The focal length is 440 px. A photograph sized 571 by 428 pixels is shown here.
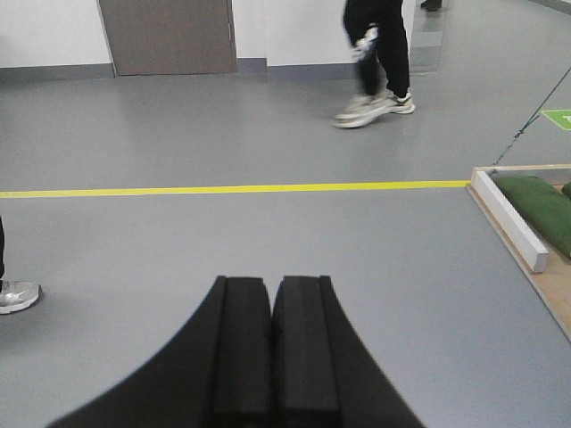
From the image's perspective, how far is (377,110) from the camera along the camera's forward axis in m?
2.366

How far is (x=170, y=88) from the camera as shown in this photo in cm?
307.9

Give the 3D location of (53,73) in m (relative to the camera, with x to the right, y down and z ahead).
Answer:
(-1.672, -0.910, 3.357)

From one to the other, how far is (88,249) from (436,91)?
2.195 metres

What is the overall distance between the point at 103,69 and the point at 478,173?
9.084 ft

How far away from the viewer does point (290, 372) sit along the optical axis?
94 millimetres

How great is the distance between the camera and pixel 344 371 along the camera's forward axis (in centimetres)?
9.8

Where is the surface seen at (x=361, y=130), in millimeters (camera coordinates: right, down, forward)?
(459, -334, 2322)

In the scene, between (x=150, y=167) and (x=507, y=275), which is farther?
(x=150, y=167)

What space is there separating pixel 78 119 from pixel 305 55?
150.7 cm

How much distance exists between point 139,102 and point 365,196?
1.767m

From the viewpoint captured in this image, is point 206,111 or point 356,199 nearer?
point 356,199

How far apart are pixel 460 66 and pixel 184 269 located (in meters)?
2.572

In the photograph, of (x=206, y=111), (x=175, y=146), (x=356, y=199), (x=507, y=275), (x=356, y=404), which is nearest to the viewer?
(x=356, y=404)

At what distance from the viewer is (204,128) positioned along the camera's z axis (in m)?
2.458

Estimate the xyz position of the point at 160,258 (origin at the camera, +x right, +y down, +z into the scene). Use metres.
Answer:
(-0.394, 0.222, 1.522)

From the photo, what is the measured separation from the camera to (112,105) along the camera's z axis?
284.0cm

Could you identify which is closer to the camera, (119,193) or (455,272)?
(455,272)

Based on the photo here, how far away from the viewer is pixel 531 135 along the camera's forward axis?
218.3cm

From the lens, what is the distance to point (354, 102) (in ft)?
7.867

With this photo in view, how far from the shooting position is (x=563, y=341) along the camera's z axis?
1.150 metres

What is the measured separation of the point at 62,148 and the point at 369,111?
163.1 centimetres

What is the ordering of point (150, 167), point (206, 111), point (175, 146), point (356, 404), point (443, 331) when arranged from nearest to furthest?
point (356, 404) → point (443, 331) → point (150, 167) → point (175, 146) → point (206, 111)
